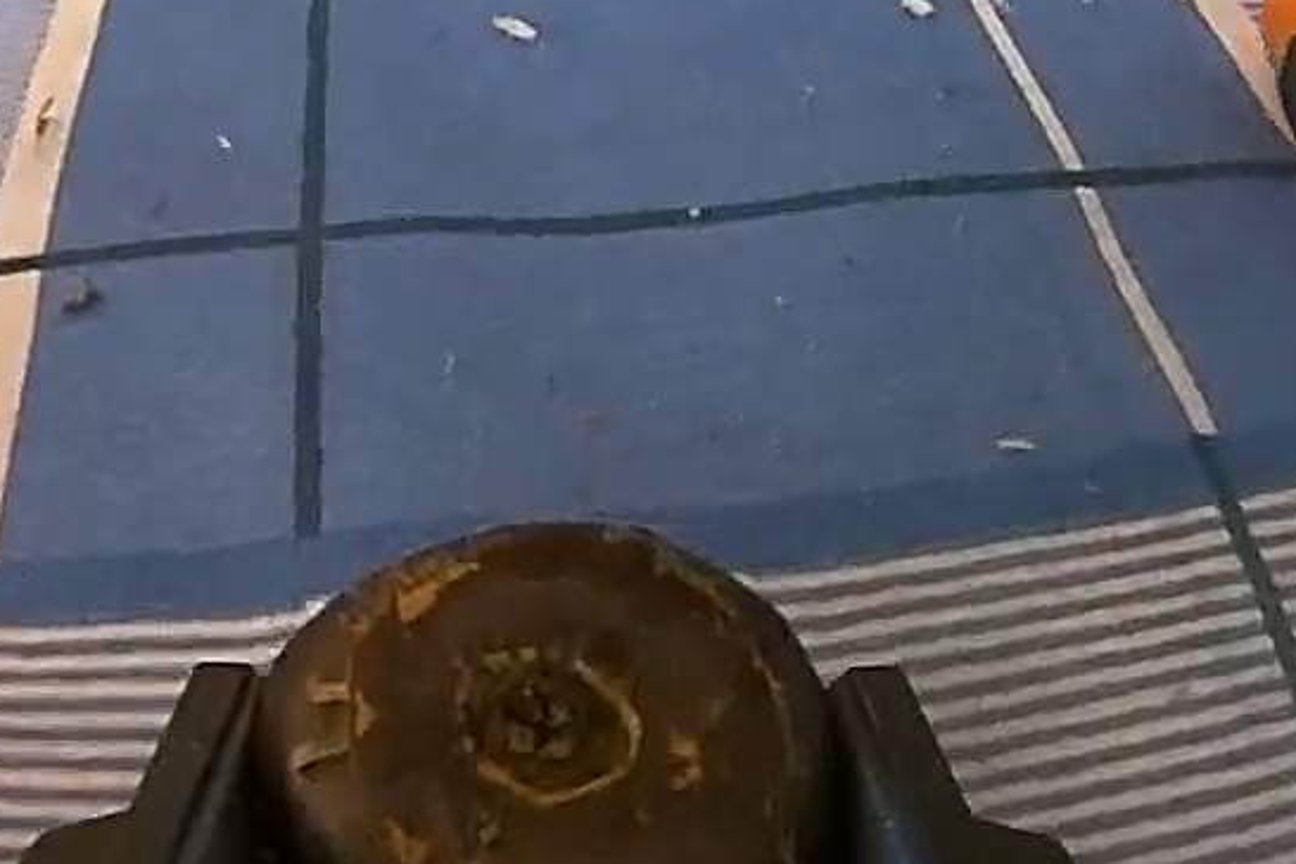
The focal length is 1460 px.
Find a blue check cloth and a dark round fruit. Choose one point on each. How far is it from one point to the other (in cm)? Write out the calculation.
Blue check cloth: pixel (257, 51), depth: about 20.1 cm
Dark round fruit: pixel (547, 767), depth: about 9.9 cm
Gap across the image: about 8.0 cm
Depth gap = 20.1 - 9.9 = 10.2 cm
Distance = sqrt(gap across the image^2 + depth gap^2) = sqrt(8.0^2 + 10.2^2) = 13.0 cm
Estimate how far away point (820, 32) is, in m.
0.200
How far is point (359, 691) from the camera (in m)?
0.103
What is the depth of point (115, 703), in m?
0.131
